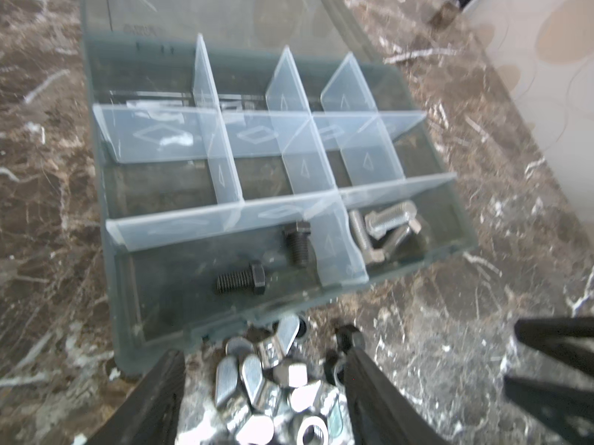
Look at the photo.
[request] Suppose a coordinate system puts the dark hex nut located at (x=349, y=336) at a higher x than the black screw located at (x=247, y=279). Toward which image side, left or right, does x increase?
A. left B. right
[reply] B.
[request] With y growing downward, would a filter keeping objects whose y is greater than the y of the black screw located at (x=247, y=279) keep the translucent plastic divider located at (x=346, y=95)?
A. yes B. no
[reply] B.
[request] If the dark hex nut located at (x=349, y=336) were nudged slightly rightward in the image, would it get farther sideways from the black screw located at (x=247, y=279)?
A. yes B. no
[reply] A.
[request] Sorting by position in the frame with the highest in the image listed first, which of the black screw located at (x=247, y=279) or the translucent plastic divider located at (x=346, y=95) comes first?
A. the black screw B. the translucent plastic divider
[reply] B.
